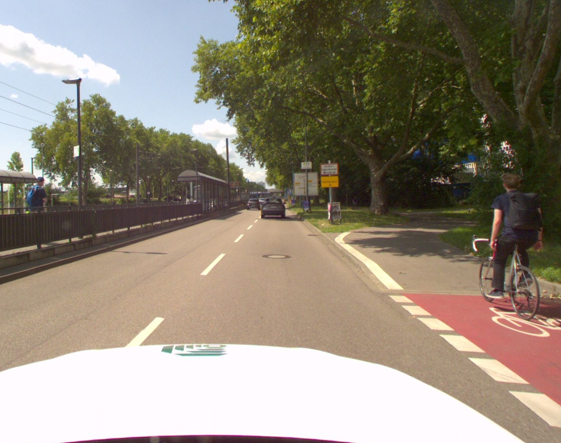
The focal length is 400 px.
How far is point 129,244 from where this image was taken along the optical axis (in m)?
12.2

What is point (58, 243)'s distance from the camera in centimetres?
953

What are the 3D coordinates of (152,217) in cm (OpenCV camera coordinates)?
(-554, -14, 1638)

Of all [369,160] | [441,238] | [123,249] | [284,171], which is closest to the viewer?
[123,249]

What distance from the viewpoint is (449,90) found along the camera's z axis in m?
21.7

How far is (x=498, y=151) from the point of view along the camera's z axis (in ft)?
40.6

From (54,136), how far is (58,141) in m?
0.97

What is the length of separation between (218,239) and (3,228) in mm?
8451

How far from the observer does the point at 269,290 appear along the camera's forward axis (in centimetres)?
704

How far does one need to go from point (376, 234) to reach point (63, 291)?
13.1 meters

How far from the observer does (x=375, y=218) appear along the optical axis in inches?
1096

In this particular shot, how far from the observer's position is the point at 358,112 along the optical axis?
25220 millimetres

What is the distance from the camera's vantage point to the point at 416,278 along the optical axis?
336 inches

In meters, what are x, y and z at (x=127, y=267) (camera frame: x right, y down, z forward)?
(-3.40, 1.04, 8.39)

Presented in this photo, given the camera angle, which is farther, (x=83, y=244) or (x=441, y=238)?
(x=441, y=238)

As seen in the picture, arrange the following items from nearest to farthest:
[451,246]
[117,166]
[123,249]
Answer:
[123,249], [451,246], [117,166]

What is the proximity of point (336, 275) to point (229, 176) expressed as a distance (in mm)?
41190

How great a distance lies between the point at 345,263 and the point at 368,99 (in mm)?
12839

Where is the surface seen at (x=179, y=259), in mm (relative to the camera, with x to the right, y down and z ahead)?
(-2608, 964, 9910)

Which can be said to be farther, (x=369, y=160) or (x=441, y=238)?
(x=369, y=160)

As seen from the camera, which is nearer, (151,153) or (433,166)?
(433,166)

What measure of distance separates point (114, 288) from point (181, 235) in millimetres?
9582

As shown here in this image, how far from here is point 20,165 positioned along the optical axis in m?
46.2
